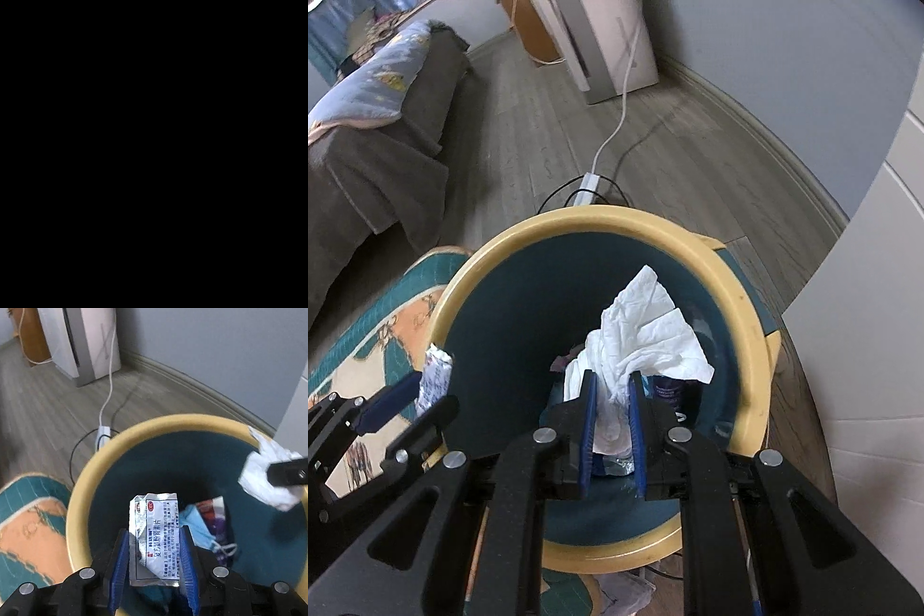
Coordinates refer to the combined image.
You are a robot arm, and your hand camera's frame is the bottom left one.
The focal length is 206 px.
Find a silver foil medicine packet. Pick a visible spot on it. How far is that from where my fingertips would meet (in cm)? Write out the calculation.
Where the fingertips would meet: at (155, 537), depth ≈ 13.1 cm
Silver foil medicine packet: at (154, 530), depth ≈ 11.8 cm
Ahead = object depth − fingertip depth = 11.8 − 13.1 = -1.3 cm
Right of the fingertips ≈ -0.1 cm
Down from the fingertips ≈ -0.7 cm
Distance = √(ahead² + right² + down²) = √((-1.3)² + (-0.1)² + (-0.7)²) = 1.5 cm
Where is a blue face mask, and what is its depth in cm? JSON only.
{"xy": [198, 527], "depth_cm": 31.1}
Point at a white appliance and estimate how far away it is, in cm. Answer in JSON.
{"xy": [78, 320], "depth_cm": 55.2}
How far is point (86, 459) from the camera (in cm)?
55.4
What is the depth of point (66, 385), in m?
0.803
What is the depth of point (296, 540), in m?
0.184
